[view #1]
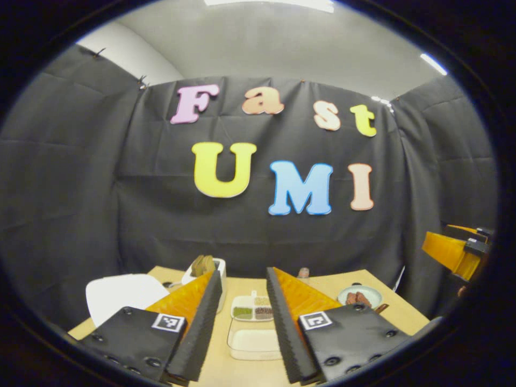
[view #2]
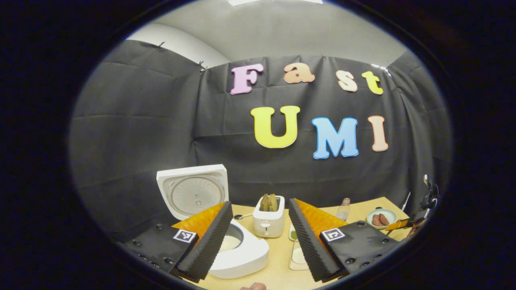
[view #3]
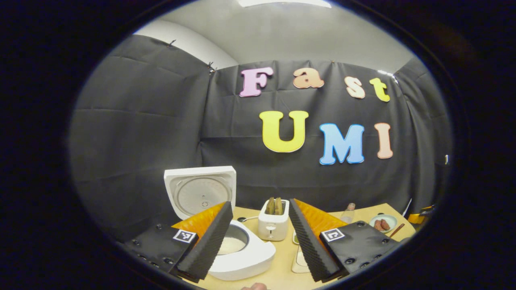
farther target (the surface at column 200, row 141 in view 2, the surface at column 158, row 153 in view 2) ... The surface at column 200, row 141 in view 2.
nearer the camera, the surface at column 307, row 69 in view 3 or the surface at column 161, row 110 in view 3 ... The surface at column 161, row 110 in view 3.
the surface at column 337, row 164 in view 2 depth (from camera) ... 0.799 metres.
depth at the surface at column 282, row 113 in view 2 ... 0.893 metres.
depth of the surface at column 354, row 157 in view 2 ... 0.757 metres.
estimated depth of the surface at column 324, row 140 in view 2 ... 0.824 metres.
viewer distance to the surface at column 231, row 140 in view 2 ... 0.970 metres.
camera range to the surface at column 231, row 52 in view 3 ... 1.955 metres.
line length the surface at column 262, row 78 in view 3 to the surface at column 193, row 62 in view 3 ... 0.714 metres.
